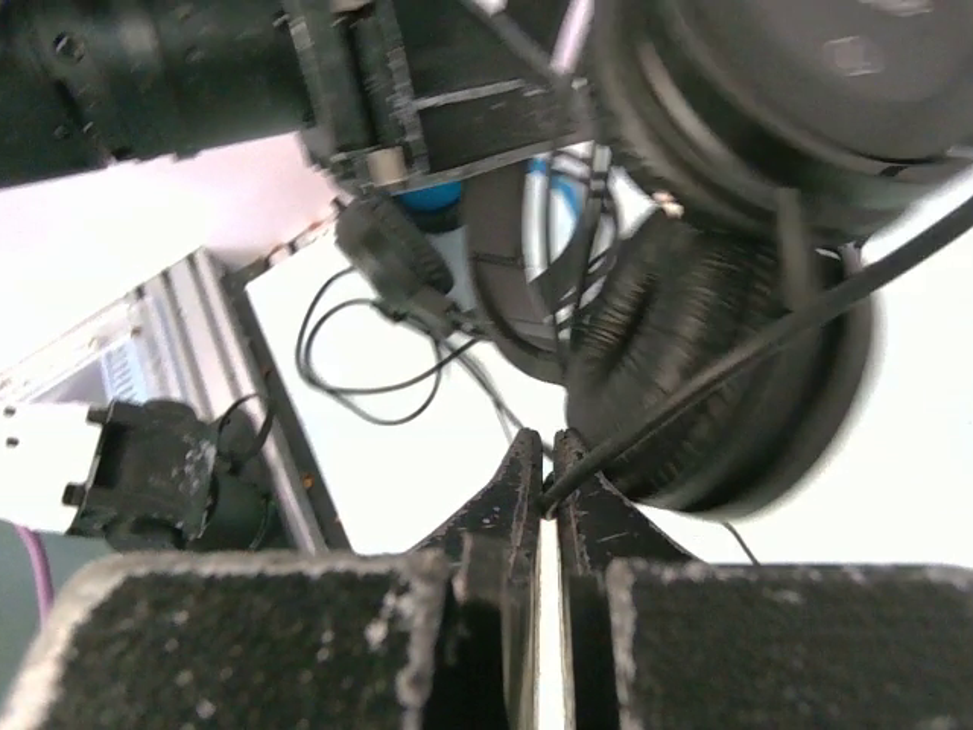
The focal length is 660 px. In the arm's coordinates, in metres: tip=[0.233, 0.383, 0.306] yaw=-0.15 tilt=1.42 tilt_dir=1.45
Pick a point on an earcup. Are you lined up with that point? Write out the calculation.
Earcup: pixel (686, 300)
Spot straight below the gripper: (671, 636)
Error right in the image ≈ 0.035 m
Error up in the image ≈ 0.016 m
Image right, in the arm's axes = (cos(yaw), sin(yaw)) = (cos(-0.15), sin(-0.15)) = (0.989, -0.149)
Image up, in the arm's axes = (-sin(yaw), cos(yaw)) = (0.149, 0.989)
Move = error right · image right + error up · image up = 0.035 · (0.989, -0.149) + 0.016 · (0.149, 0.989) = (0.037, 0.011) m
New position = tip + move = (0.233, 0.383) + (0.037, 0.011) = (0.270, 0.394) m
Length of the move = √(0.037² + 0.011²) = 0.039 m
Lined up (within 0.02 m)? 0.039 ≥ 0.02, so no
